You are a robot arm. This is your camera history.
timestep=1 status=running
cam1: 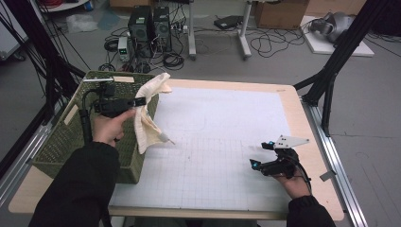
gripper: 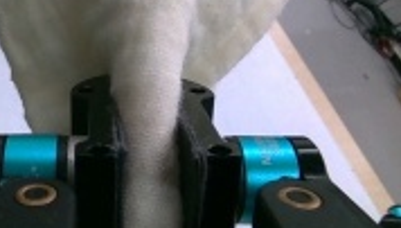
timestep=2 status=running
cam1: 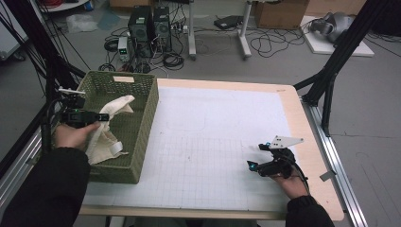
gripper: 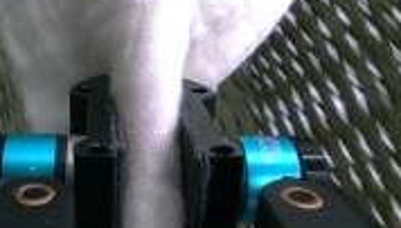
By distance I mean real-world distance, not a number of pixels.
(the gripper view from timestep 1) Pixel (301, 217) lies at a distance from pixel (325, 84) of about 98.5 inches.
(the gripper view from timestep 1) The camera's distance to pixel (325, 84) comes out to 98.5 inches.
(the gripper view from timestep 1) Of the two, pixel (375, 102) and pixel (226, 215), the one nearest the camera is pixel (226, 215).
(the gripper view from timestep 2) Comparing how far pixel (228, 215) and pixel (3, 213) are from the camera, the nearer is pixel (3, 213).
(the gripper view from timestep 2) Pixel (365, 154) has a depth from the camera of 8.0 inches.
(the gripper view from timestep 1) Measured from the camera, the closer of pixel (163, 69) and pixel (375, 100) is pixel (163, 69).
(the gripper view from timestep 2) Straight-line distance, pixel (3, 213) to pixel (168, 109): 1.6 inches.
